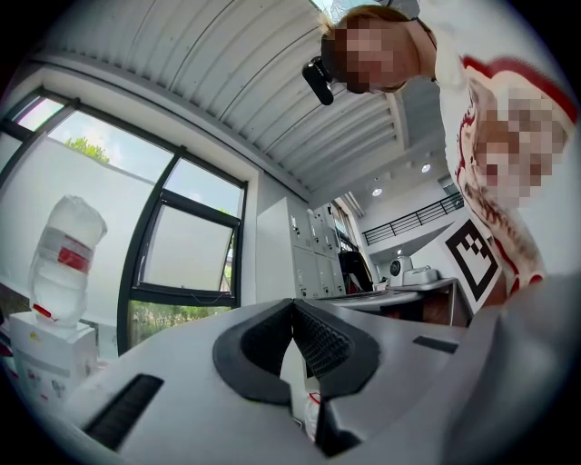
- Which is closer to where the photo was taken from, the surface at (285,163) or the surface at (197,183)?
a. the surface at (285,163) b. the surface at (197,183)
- b. the surface at (197,183)
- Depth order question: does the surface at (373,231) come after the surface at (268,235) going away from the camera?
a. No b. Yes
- b. Yes
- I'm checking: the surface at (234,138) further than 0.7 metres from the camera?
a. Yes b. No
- a. Yes
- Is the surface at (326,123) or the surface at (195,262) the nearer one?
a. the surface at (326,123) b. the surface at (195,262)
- b. the surface at (195,262)
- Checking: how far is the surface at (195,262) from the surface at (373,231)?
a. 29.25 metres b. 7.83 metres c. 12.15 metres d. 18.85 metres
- b. 7.83 metres
